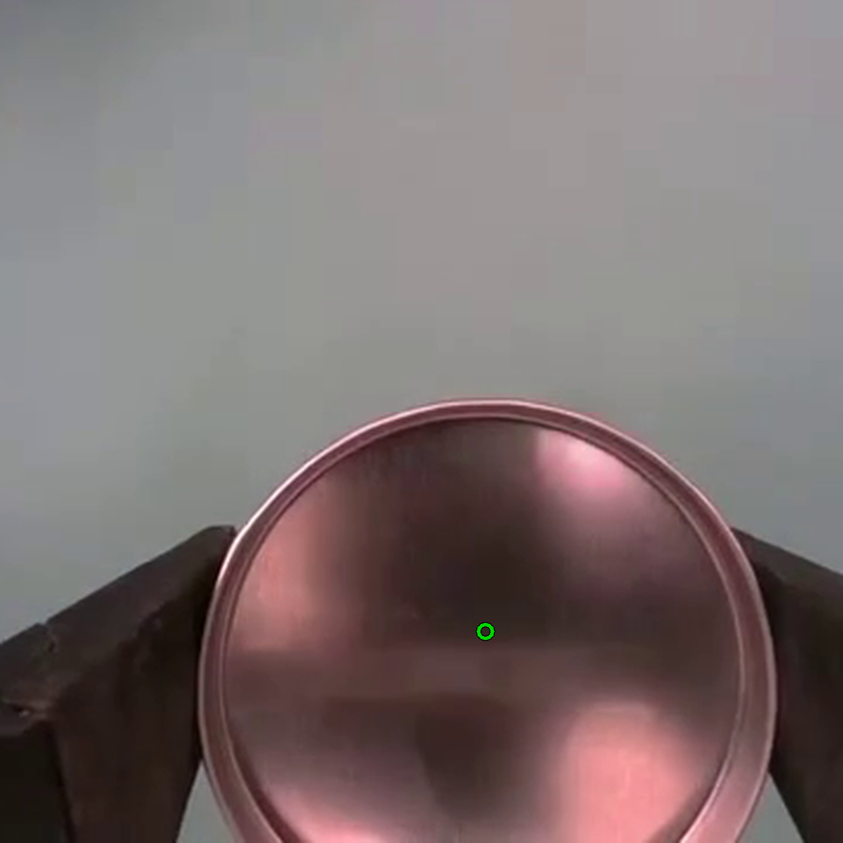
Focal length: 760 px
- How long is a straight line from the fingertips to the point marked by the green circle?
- 0.7 inches
